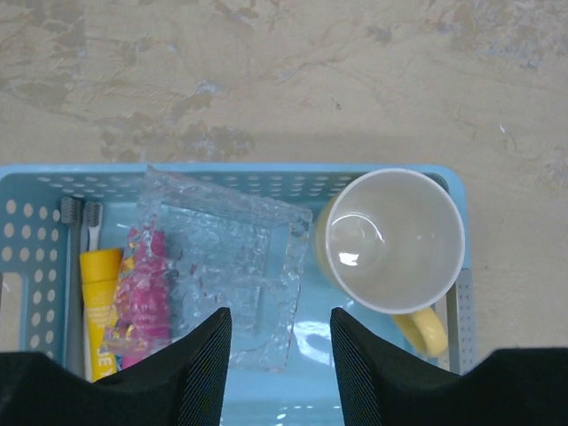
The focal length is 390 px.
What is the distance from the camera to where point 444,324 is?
27.4cm

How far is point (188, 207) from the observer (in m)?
0.293

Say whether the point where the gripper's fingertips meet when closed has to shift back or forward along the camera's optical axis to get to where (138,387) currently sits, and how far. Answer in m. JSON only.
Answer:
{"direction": "back", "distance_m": 0.082}

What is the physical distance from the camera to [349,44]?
34.1 cm

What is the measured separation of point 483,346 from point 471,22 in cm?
28.5

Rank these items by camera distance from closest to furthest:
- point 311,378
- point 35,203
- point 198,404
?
point 198,404
point 35,203
point 311,378

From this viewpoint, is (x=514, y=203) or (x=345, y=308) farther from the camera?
(x=514, y=203)

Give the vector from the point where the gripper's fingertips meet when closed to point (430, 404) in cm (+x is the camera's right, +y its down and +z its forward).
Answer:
(2.0, -1.3, -9.7)

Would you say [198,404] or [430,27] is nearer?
[198,404]

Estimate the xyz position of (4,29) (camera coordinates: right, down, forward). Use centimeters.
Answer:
(-23.9, -15.7, 33.0)

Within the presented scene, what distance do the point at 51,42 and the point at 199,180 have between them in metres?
0.213

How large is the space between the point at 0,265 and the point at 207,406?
8.08 inches

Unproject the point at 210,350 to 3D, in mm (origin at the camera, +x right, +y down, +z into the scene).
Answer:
(-19, 36, 101)

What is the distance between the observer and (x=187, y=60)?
1.092 feet

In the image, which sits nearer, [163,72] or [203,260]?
[203,260]

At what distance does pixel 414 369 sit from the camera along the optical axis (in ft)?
0.258

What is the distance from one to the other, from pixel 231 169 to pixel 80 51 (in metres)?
0.204

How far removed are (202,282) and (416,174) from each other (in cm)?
18.1

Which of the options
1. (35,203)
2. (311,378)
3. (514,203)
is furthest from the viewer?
(514,203)

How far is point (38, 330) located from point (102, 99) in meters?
0.188

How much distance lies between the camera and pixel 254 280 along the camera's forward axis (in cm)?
30.5

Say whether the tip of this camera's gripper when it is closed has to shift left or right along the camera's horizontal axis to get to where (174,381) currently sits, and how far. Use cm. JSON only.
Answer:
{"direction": "left", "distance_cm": 2.0}

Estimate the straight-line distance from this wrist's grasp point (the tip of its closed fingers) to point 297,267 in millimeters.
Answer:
163

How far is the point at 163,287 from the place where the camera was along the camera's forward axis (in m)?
0.282

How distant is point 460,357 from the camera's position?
226 mm

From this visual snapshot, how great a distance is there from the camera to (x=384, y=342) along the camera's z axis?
0.326ft

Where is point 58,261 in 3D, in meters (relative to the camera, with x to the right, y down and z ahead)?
(-0.168, 0.036, 0.285)
